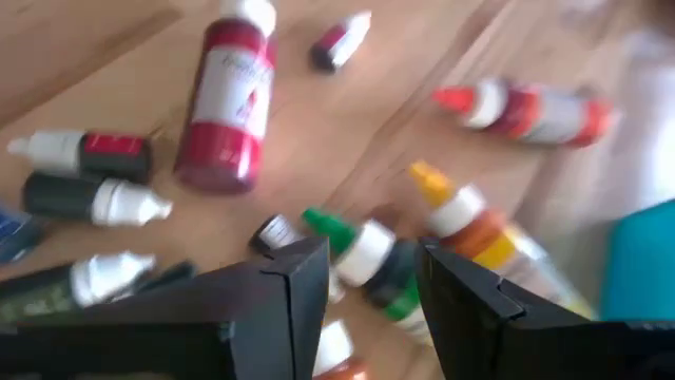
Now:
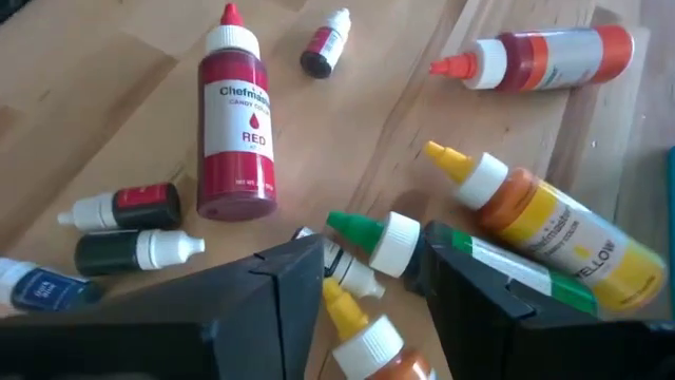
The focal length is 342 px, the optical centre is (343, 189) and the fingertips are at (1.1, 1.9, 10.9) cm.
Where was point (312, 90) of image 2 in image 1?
[314, 83]
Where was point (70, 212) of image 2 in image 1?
[27, 141]
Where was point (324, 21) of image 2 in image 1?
[341, 20]
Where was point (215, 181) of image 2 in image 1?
[198, 149]
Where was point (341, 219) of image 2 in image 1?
[317, 215]
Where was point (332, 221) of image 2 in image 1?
[308, 215]
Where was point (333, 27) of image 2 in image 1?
[348, 29]
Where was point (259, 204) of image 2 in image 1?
[237, 182]
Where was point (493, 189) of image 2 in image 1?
[461, 223]
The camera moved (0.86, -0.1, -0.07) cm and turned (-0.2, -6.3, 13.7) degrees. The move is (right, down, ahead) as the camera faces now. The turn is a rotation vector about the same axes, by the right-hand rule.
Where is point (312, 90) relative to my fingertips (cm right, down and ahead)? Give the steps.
Same point in image 1: (314, 83)
Lens distortion: small
Corrected for the turn = (314, 83) rotated by (0.2, 6.3, -13.7) degrees = (327, 88)
Shift in x = 327 - 312 = 15 px
Pixels from centre = 327 - 343 = -16 px
Depth = (focal length * move right - pixels from centre * move ahead) / shift = (342 * 0.86 - (-16) * (-0.07)) / 15 = (294.12 - 1.12) / 15 = 293 / 15 = 19.5 cm
Right of the camera = (x - centre x) * depth / focal length = (312 - 343) * 19.5 / 342 = -1.8 cm
Down from the camera = (y - centre y) * depth / focal length = (90 - 189) * 19.5 / 342 = -5.6 cm
From the fingertips = (right, down, depth) - fingertips = (-1.8, -5.6, 19.5) - (1.1, 1.9, 10.9) = (-2.9, -7.5, 8.6) cm
Between the fingers? no
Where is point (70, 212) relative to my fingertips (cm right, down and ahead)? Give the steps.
Same point in image 1: (27, 141)
Lens distortion: small
Corrected for the turn = (27, 141) rotated by (0.2, 6.3, -13.7) degrees = (88, 209)
Shift in x = 88 - 70 = 18 px
Pixels from centre = 88 - 343 = -255 px
Depth = (focal length * move right - pixels from centre * move ahead) / shift = (342 * 0.86 - (-255) * (-0.07)) / 18 = (294.12 - 17.85) / 18 = 276.27 / 18 = 15.3 cm
Right of the camera ≈ -12.4 cm
Down from the camera ≈ 1.1 cm
From the fingertips = (right, down, depth) - fingertips = (-12.4, 1.1, 15.3) - (1.1, 1.9, 10.9) = (-13.5, -0.8, 4.4) cm
Between the fingers? no
